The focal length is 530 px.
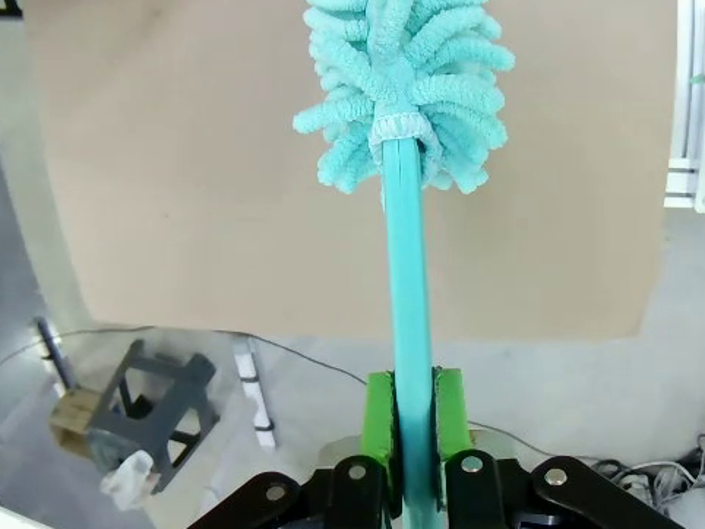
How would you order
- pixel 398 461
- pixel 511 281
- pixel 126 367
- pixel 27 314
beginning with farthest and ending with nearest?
pixel 27 314 → pixel 126 367 → pixel 511 281 → pixel 398 461

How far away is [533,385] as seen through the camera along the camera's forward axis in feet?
5.098

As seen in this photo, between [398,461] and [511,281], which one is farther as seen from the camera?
[511,281]

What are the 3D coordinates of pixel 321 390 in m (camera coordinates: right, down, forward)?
(-0.107, 0.423, 1.744)

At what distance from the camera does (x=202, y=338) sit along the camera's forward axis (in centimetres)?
176.0

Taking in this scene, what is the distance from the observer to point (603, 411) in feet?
5.104

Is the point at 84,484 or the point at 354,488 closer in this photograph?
the point at 354,488

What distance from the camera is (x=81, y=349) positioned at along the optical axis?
1.946 meters

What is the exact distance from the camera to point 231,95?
0.426m

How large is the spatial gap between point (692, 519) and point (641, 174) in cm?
170.1

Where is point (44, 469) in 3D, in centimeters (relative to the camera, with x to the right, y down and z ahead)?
(-169.6, 112.6, 242.3)

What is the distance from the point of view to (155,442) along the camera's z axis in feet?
4.858

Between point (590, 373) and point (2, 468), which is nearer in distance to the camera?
point (590, 373)

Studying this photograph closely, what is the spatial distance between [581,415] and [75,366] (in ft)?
6.406

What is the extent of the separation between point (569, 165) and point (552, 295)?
0.122m

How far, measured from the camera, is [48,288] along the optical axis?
1.835m

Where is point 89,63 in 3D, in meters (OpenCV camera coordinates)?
(-0.249, -0.186, 0.433)

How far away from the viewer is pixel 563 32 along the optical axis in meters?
0.354

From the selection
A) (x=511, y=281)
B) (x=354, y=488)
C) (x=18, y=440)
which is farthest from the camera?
(x=18, y=440)

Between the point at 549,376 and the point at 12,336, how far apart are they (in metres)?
2.122

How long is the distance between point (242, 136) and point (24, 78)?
1472 millimetres

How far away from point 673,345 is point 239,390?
1.457 metres

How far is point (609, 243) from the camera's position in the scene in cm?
42.4
